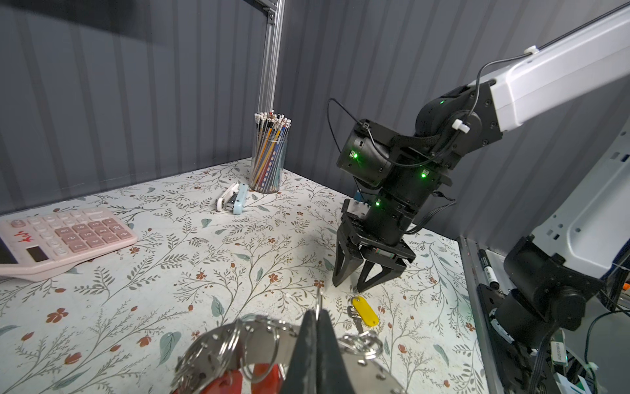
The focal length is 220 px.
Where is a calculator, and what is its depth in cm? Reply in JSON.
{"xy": [79, 240], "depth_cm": 30.7}
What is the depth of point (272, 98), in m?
0.780
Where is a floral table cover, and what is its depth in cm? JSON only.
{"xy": [99, 327], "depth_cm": 24.2}
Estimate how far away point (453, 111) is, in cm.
25.2
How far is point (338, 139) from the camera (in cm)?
71.9
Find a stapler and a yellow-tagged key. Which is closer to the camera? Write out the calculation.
Stapler: pixel (230, 201), depth ≈ 49.0 cm
Yellow-tagged key: pixel (368, 316), depth ≈ 32.9 cm
Compare the depths: 32.9 < 49.0
Answer: yellow-tagged key
